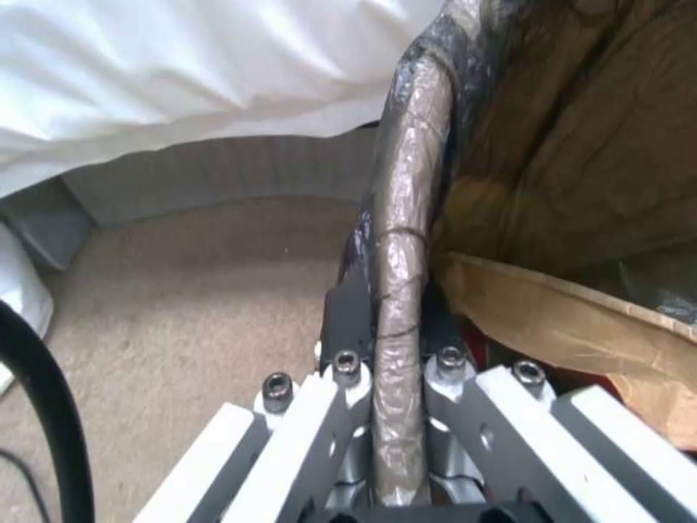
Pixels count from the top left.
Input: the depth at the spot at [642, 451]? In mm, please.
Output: approximately 68 mm
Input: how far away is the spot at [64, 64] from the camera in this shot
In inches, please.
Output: approximately 12.7 in
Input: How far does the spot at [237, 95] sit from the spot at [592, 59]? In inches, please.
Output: approximately 12.4 in
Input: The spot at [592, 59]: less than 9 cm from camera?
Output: no
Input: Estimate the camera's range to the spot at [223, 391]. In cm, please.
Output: approximately 50.5 cm
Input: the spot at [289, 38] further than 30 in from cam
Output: no
